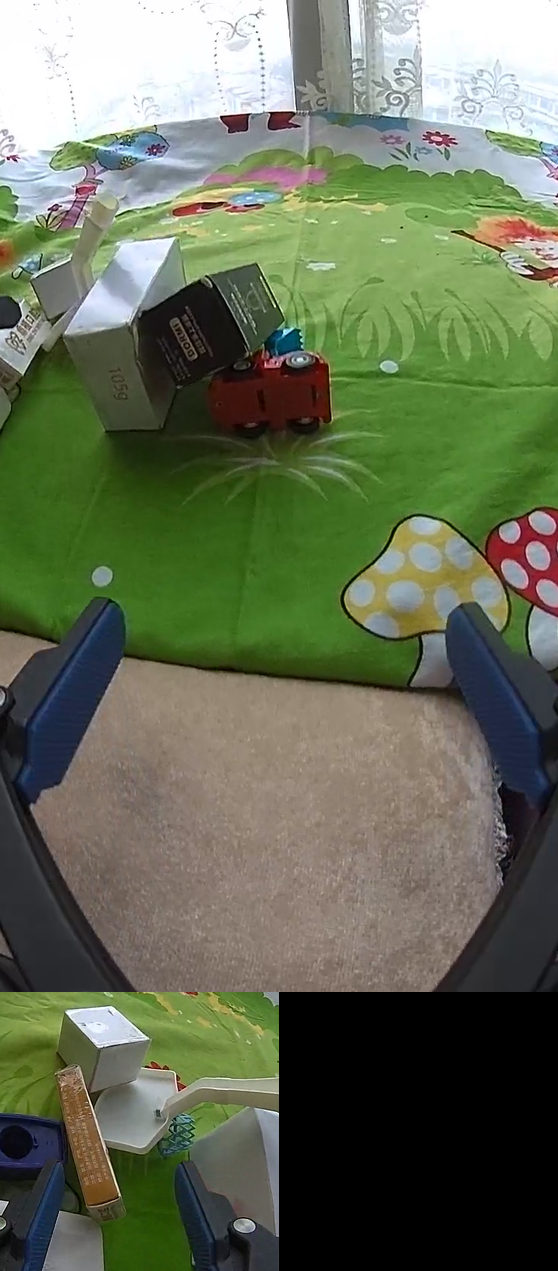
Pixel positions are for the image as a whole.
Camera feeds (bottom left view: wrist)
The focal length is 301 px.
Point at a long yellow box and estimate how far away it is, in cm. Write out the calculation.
Position in the image: (91, 1141)
Edges: (70, 1149), (103, 1139)
Size in pixels = sqrt((103 - 70)**2 + (1149 - 1139)**2) = 34 px
Actual size ~ 1.6 cm
Distance = focal length * actual size / size in pixels = 301 * 1.6 / 34 = 14.2 cm
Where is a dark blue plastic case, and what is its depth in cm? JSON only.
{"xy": [13, 1146], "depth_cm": 13.3}
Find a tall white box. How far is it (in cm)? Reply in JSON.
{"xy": [254, 1175], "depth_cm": 14.4}
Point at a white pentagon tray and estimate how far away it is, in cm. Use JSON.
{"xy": [132, 1117], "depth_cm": 18.0}
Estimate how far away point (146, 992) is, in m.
0.308
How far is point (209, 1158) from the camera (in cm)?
18.4
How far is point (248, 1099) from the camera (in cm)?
14.3
